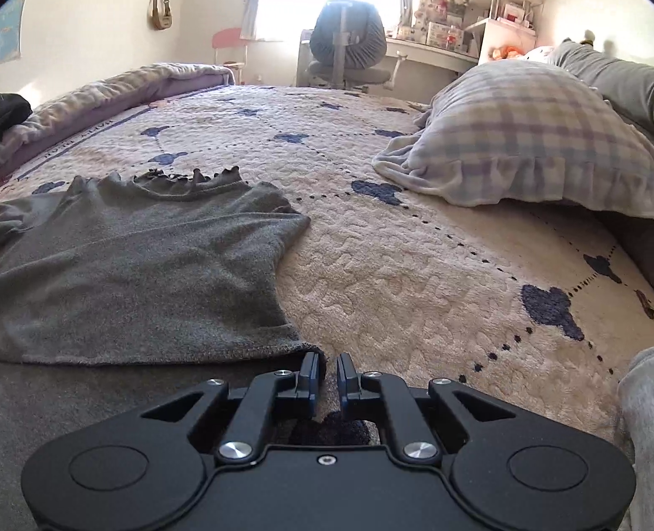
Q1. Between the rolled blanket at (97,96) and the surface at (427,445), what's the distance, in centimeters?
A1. 99.2 centimeters

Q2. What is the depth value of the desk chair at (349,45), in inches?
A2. 50.4 inches

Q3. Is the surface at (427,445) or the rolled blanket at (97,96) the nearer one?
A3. the surface at (427,445)

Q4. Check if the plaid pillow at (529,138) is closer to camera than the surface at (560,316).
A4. no

